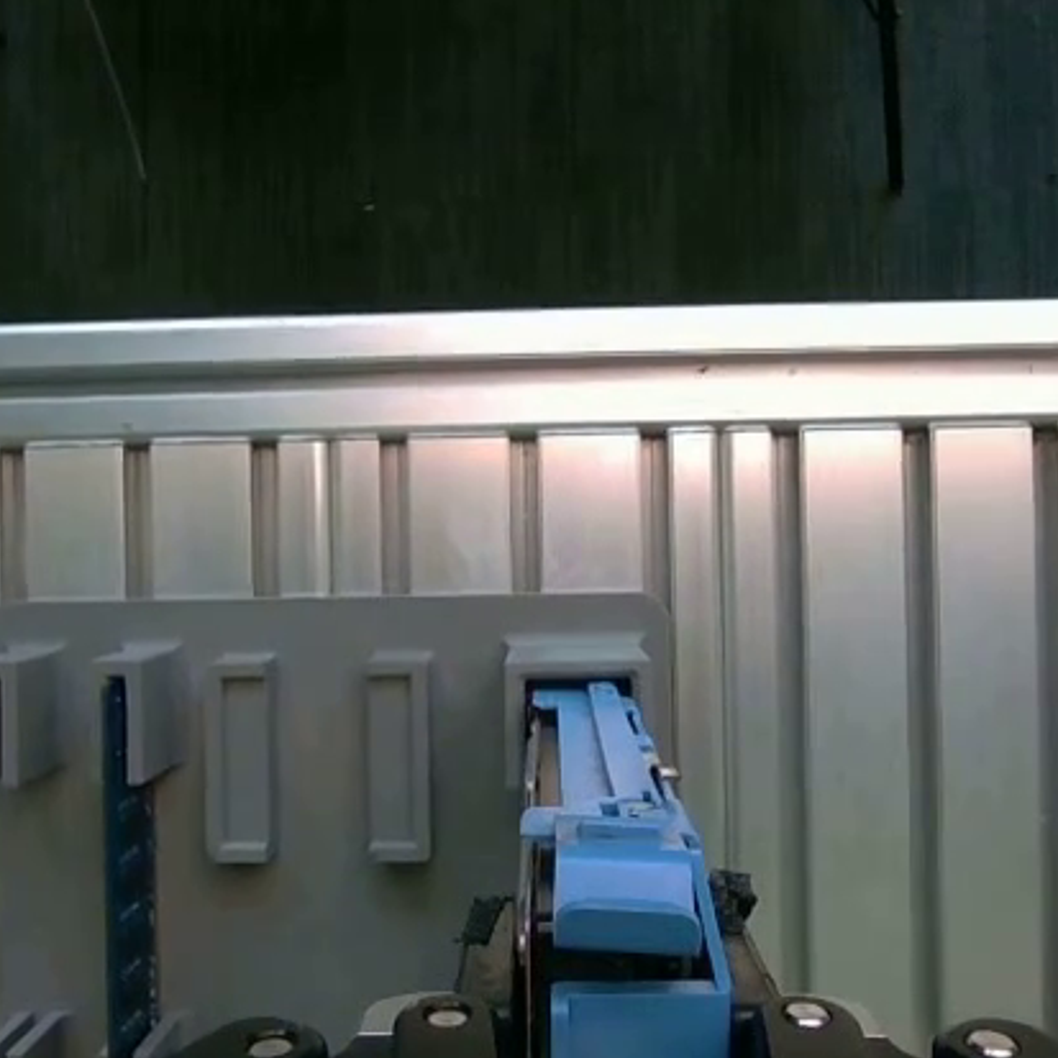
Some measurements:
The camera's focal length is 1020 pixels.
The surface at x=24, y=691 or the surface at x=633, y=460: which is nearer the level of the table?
the surface at x=633, y=460
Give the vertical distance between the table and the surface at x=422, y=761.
1.5 cm
